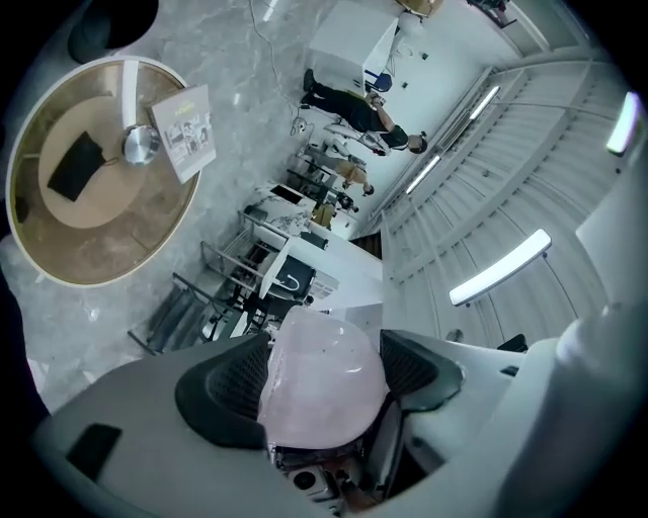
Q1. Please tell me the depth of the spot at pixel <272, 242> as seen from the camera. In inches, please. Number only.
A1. 89.5

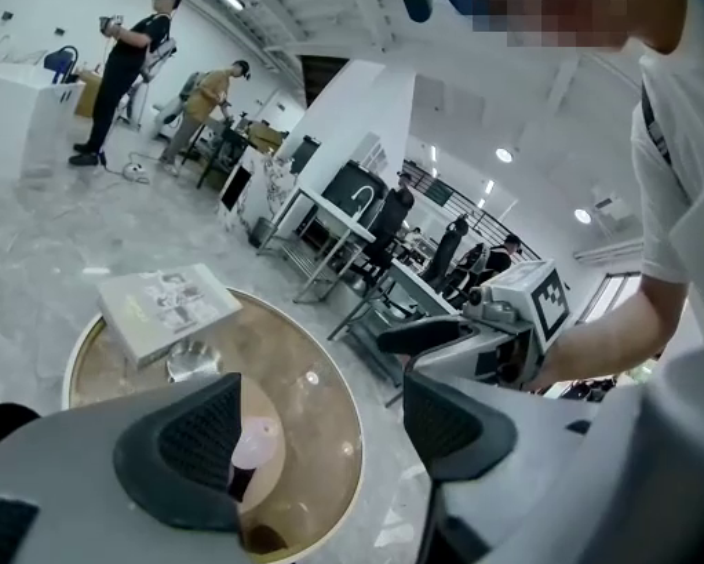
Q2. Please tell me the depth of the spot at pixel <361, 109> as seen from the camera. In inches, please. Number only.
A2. 73.4

